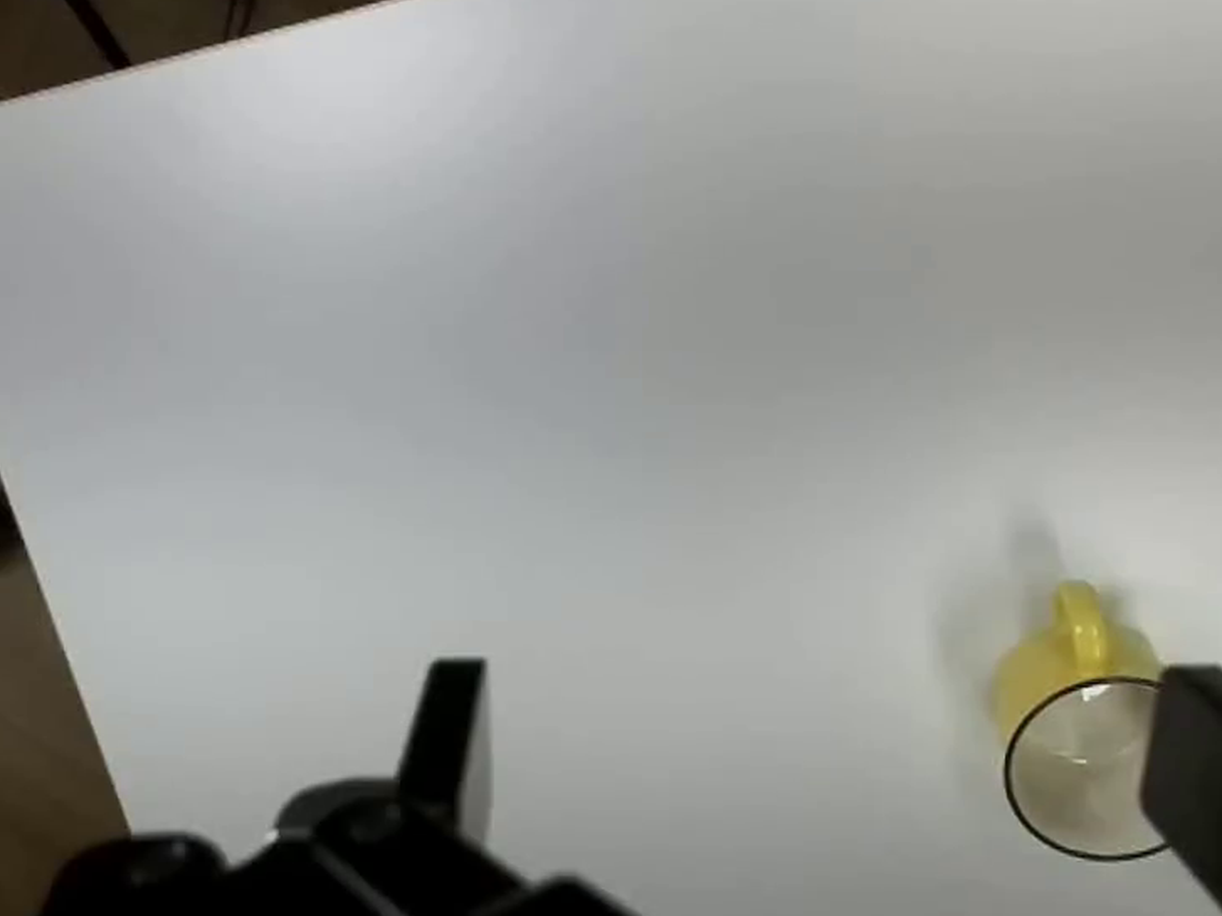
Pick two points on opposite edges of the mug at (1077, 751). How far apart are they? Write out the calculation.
True size ≈ 12.7 cm
Edge pixels: (1074, 582), (1079, 856)
Size in the image = √((1079 − 1074)² + (856 − 582)²) = 274 px
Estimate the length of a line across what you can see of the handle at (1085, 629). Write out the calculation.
True size ≈ 4.6 cm
Edge pixels: (1068, 581), (1101, 675)
Size in the image = √((1101 − 1068)² + (675 − 581)²) = 100 px
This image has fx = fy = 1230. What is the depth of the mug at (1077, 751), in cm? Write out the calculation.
Depth = focal length × true size / size in the image = 1230 × 12.7 / 274 = 57.0 cm
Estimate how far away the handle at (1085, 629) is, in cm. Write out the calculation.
Depth = focal length × true size / size in the image = 1230 × 4.6 / 100 = 56.6 cm
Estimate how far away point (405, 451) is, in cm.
65.9
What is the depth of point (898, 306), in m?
0.588
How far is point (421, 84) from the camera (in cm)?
58.9
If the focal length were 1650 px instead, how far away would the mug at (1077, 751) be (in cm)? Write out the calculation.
Depth = focal length × true size / size in the image = 1650 × 12.7 / 274 = 76.5 cm
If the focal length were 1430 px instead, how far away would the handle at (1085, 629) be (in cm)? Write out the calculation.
Depth = focal length × true size / size in the image = 1430 × 4.6 / 100 = 65.8 cm
